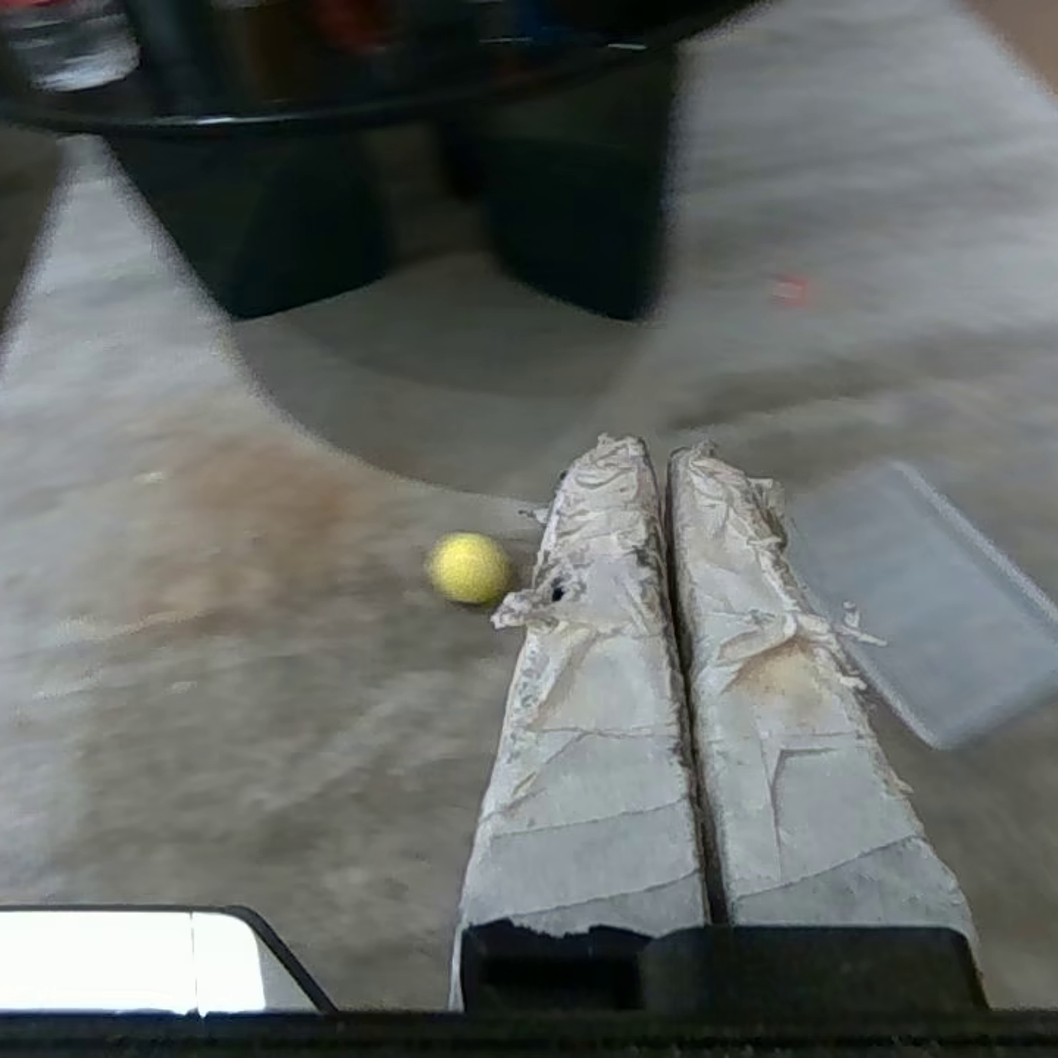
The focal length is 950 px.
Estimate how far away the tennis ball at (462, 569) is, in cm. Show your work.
True span ≈ 7.8 cm
Opposite edges: (428, 569), (510, 569)
Span in pixels = 510 - 428 = 82 px
Distance = focal length · true span / span in pixels = 950 · 7.8 / 82 = 90.4 cm
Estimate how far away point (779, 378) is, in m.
1.082
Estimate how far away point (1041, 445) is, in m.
0.986
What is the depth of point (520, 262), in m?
1.203
